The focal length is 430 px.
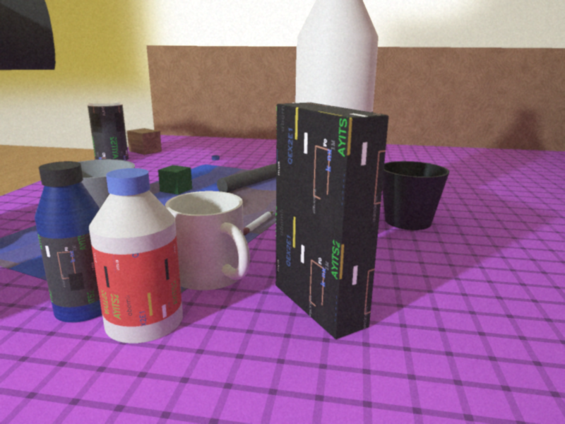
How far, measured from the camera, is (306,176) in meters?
0.339

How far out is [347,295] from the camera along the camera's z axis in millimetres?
333

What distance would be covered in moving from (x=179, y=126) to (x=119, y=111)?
0.342m

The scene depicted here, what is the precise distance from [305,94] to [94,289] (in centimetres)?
28.3

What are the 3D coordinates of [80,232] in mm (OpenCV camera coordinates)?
(-159, 16, 339)

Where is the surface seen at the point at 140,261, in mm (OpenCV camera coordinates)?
(-104, 36, 314)

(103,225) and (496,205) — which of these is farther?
(496,205)

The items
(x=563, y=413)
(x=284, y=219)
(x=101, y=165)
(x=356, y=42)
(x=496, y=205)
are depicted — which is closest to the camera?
(x=563, y=413)

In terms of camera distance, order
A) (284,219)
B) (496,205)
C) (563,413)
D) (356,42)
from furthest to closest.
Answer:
1. (496,205)
2. (356,42)
3. (284,219)
4. (563,413)

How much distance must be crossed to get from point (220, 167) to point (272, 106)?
347 millimetres

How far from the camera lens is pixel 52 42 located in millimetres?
512

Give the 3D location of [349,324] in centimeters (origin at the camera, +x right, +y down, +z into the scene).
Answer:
(5.3, 9.0, 34.4)

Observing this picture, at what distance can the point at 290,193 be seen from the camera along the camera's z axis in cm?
36.6

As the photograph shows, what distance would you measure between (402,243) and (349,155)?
26.2 centimetres

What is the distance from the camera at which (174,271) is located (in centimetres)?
34.1

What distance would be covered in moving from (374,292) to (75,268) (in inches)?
10.44

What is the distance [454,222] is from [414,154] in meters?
0.444

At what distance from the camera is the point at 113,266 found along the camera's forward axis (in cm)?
31.3

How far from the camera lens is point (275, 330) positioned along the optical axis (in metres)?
0.354

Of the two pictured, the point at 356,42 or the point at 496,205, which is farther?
the point at 496,205

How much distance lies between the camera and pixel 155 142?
981 millimetres

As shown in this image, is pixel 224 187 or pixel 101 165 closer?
pixel 101 165

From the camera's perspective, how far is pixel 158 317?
33.5 cm
